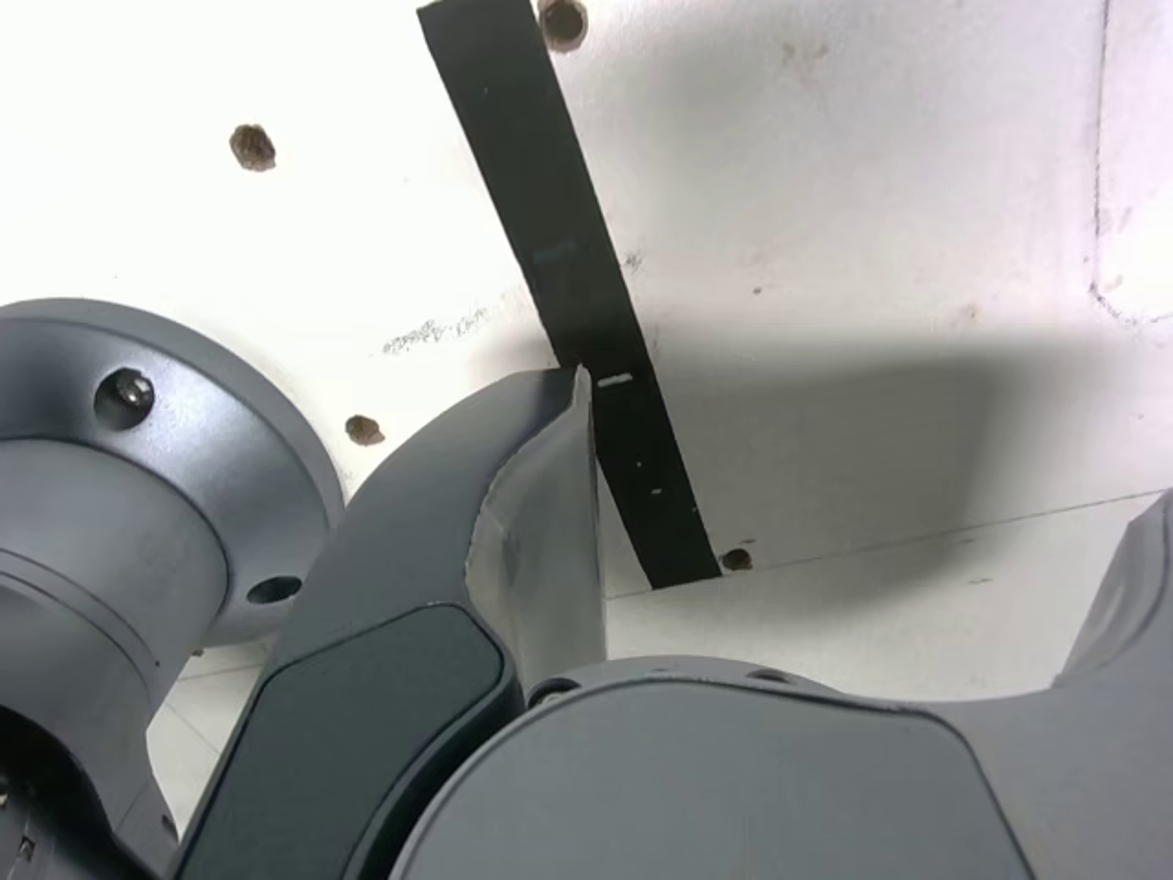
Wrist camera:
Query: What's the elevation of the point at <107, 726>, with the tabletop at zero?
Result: It's 7.0 centimeters up.
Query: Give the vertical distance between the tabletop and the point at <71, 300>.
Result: It's 0.0 centimeters up.
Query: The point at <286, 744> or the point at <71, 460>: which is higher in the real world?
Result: It's the point at <286, 744>.
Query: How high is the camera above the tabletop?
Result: It's 14.3 centimeters up.
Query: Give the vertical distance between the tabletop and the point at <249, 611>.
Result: Its height is 2.0 centimeters.
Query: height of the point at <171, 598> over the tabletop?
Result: It's 4.2 centimeters up.
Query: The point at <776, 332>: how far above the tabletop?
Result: Its height is 0.0 centimeters.
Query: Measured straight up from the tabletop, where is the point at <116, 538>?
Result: It's 4.1 centimeters up.
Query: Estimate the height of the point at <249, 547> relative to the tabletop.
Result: Its height is 2.0 centimeters.
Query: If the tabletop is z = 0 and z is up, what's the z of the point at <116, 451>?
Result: It's 2.2 centimeters up.
